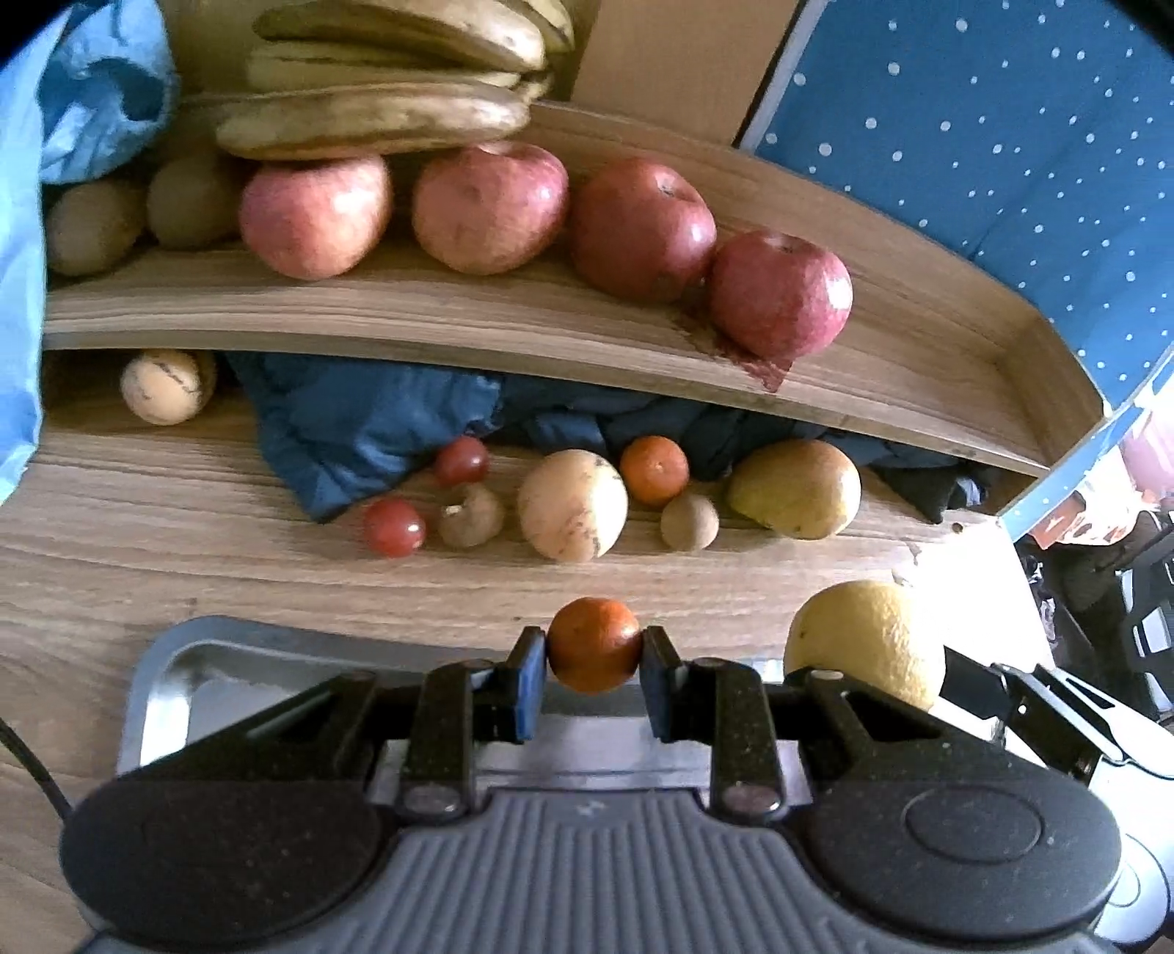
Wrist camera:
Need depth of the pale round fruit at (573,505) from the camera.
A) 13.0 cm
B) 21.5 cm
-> B)
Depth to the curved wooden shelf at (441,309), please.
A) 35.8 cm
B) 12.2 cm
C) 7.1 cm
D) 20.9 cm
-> D)
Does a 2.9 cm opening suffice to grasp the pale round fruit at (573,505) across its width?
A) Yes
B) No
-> B)
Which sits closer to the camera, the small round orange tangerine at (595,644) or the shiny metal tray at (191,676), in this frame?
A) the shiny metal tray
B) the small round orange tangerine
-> B)
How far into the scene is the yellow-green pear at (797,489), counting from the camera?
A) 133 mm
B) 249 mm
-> B)
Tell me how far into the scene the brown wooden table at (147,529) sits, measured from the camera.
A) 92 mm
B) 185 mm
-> B)
